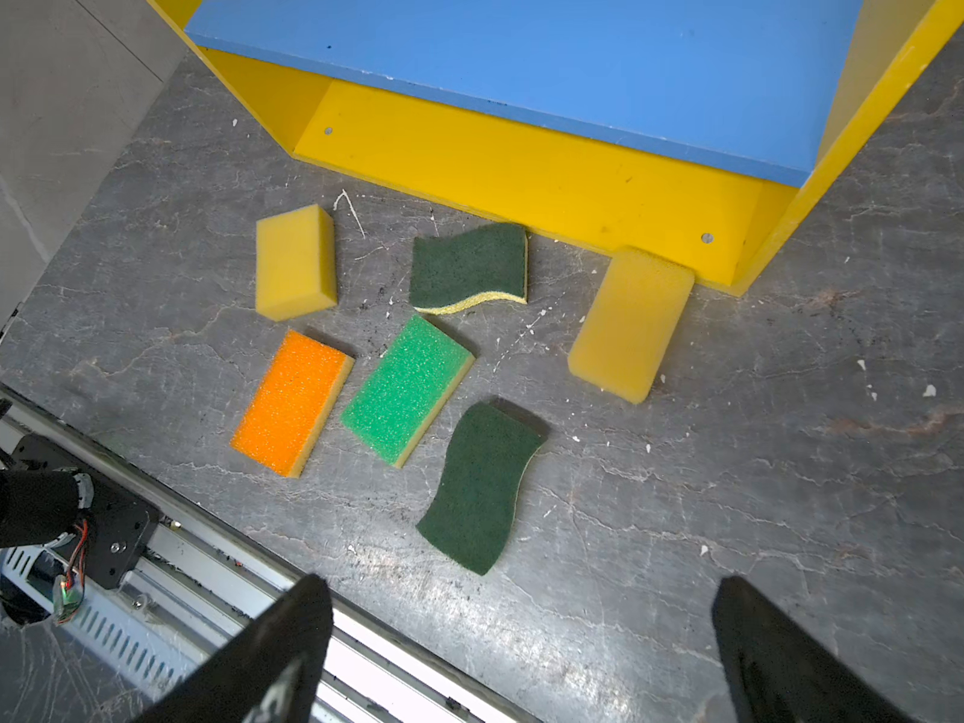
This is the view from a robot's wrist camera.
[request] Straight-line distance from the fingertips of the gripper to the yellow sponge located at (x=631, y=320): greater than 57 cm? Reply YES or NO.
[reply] NO
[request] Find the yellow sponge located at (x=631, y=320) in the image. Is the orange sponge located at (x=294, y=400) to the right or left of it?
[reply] left
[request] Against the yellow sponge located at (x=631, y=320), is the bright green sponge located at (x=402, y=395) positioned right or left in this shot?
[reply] left
